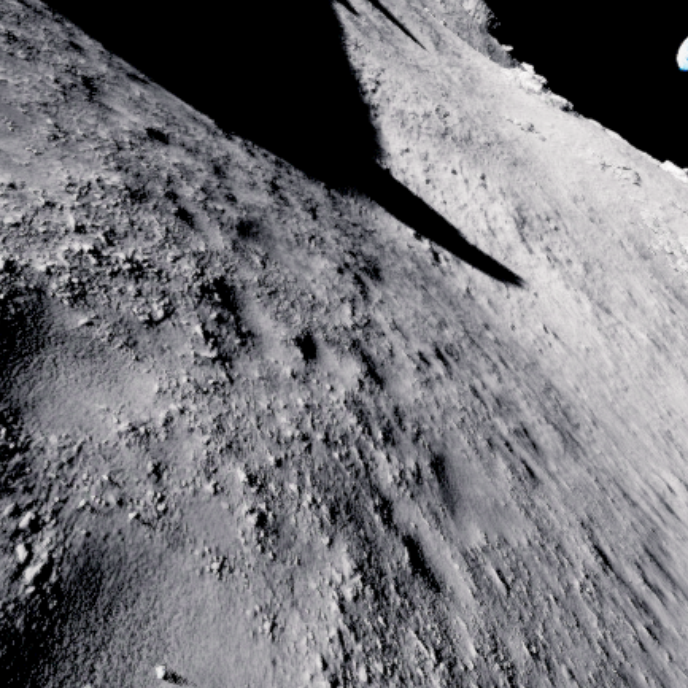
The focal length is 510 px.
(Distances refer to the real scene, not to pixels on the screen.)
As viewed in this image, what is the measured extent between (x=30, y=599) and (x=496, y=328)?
48.4 ft

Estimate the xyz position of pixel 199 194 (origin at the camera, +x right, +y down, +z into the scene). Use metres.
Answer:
(-1.91, -2.00, 6.54)

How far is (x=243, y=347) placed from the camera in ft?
14.5

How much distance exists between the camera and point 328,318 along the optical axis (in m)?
6.55

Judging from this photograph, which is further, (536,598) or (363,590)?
(536,598)

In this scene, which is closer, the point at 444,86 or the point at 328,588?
the point at 328,588

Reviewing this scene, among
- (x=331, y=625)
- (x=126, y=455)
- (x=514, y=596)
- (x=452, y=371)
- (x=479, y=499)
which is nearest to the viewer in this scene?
(x=126, y=455)

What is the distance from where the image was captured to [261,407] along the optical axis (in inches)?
154

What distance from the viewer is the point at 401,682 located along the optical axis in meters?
2.97

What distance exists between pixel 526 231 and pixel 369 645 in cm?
3047

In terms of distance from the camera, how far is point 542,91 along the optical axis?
71.6 metres

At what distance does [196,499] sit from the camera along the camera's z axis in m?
2.85

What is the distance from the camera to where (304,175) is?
13.4 metres

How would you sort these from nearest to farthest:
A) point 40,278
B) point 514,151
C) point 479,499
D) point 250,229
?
point 40,278 → point 479,499 → point 250,229 → point 514,151

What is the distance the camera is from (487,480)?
20.1 ft

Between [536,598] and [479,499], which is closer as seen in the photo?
[536,598]

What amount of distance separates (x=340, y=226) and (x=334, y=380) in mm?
7252

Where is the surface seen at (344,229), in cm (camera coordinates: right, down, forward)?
(1, -275, 1178)

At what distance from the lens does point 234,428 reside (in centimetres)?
351

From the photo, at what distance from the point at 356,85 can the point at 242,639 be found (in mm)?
32170

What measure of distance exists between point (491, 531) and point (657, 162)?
290 feet

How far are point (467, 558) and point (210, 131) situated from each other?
29.1 feet

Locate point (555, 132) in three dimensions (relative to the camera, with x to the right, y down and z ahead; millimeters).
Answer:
(26123, -26270, 60322)
